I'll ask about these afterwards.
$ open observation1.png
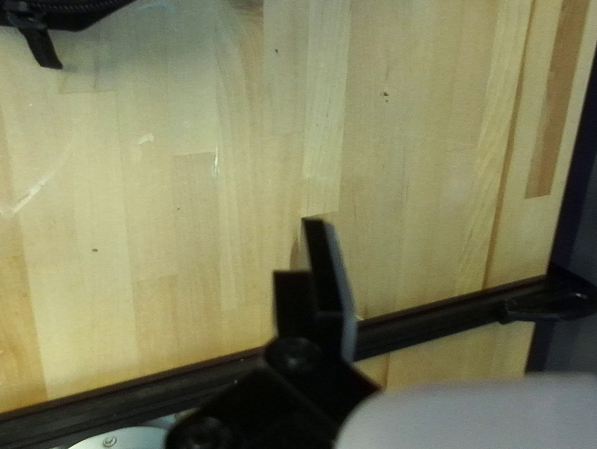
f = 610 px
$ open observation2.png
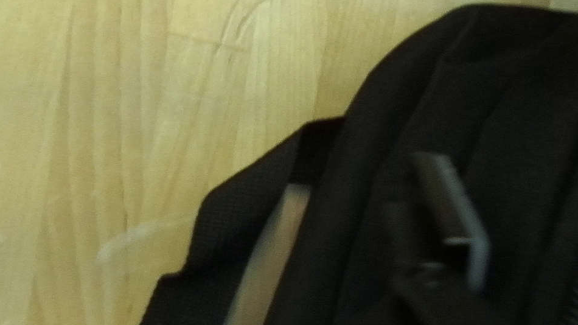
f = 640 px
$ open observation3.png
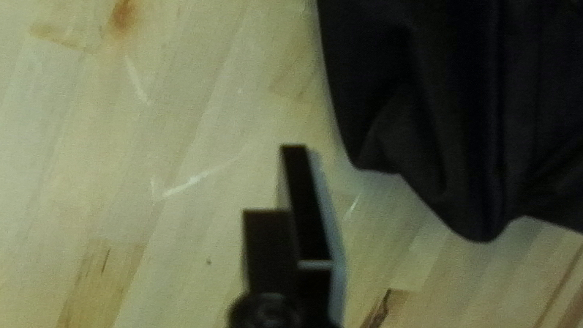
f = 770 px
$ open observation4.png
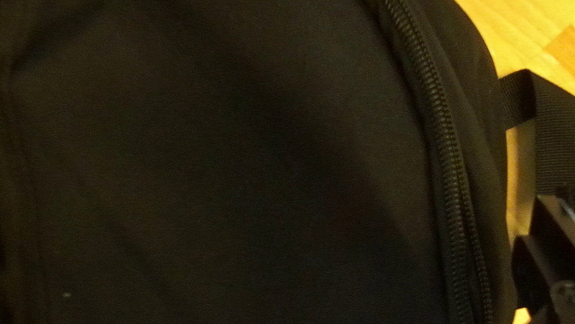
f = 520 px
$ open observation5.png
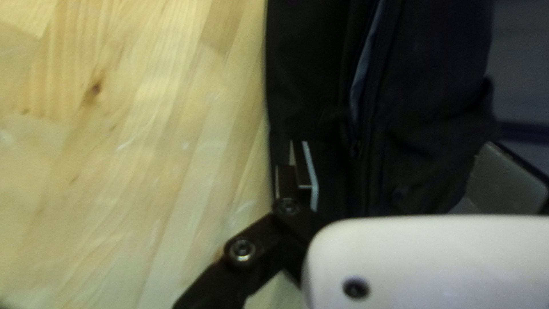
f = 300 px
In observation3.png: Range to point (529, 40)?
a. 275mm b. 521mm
a

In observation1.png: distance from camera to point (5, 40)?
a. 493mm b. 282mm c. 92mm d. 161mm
b

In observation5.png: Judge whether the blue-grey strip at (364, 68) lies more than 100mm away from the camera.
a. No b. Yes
b

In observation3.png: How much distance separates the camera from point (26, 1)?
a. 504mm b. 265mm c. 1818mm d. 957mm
b

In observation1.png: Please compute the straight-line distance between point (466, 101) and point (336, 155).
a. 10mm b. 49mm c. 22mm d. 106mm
d

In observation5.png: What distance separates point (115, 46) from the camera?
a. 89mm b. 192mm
b

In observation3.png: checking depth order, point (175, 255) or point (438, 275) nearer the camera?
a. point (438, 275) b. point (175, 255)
b

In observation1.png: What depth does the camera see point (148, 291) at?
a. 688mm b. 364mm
b

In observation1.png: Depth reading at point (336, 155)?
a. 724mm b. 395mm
b

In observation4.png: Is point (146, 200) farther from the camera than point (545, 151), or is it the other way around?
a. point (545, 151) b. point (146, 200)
a

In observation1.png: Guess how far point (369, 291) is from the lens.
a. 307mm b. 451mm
b

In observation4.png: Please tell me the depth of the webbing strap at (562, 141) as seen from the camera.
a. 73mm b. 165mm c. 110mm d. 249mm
d

